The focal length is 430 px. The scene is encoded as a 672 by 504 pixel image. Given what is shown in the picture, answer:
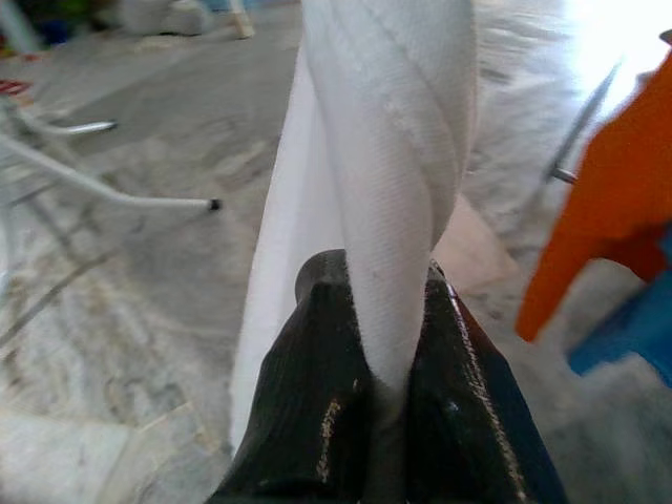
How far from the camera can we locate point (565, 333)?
0.85 metres

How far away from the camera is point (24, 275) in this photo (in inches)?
37.46

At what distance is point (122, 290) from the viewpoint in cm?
92.0

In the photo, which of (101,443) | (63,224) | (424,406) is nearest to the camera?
(424,406)

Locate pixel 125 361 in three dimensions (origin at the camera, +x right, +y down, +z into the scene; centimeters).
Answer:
(-41.3, 22.5, 82.8)

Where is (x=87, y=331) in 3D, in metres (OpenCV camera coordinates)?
(-0.511, 0.173, 0.868)

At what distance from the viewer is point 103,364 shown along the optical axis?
82.7cm

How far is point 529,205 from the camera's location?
1.04 m

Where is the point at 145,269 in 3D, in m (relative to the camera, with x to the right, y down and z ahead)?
(-0.429, 0.050, 0.951)

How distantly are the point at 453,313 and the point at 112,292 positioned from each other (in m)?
1.00

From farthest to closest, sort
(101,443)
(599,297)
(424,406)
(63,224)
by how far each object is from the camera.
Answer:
(63,224)
(599,297)
(101,443)
(424,406)

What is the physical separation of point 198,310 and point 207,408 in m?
0.21

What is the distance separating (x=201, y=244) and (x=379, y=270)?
0.98 meters

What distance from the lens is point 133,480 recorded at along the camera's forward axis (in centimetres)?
70.4

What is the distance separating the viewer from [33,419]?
2.534 ft

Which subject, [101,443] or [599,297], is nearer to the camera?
[101,443]

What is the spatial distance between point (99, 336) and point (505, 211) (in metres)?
0.95

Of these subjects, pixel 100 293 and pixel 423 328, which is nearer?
pixel 423 328

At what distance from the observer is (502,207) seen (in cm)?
103.4

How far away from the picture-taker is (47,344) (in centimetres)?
85.3

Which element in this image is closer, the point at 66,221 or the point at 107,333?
the point at 107,333

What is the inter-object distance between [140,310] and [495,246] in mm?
787

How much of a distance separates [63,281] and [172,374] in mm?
361
